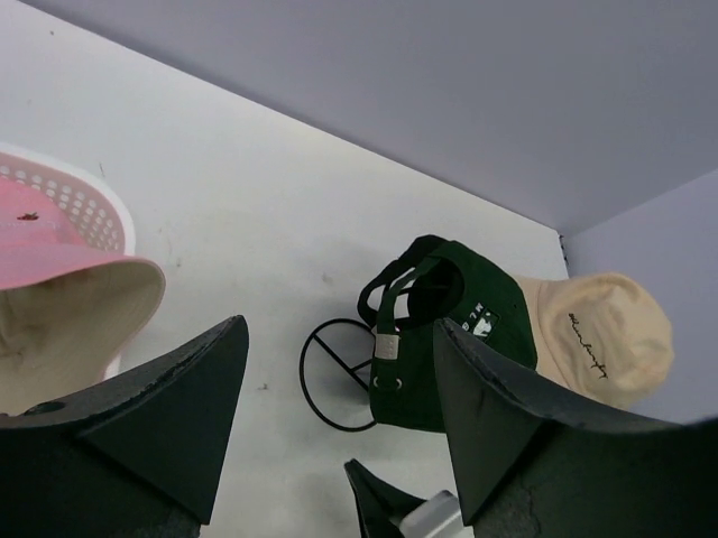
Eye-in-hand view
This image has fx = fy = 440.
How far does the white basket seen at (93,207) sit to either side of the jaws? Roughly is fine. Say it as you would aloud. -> Left by twenty-four centimetres
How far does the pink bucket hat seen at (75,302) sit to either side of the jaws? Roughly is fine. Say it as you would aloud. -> Left by twenty-four centimetres
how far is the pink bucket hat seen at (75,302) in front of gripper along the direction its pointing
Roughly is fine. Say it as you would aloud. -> Thirteen centimetres
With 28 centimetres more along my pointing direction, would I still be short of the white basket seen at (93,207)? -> Nope
